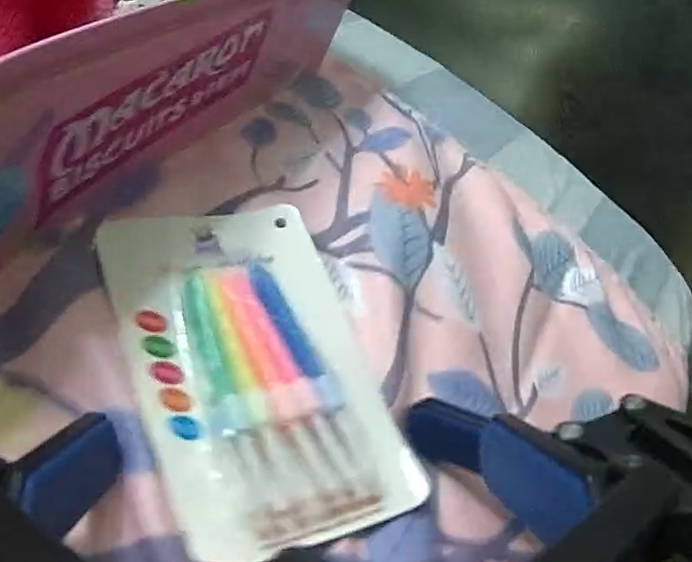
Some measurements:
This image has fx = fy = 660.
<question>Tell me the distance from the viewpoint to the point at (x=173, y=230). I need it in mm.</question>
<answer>204 millimeters</answer>
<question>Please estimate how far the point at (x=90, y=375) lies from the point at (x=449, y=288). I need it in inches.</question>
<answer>5.4 inches</answer>
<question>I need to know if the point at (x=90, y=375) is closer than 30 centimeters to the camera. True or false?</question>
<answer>true</answer>
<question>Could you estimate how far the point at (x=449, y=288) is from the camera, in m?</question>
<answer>0.245 meters</answer>
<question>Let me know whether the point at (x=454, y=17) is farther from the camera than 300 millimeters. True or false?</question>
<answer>true</answer>
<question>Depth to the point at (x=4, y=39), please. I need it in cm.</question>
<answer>17.0 centimeters</answer>
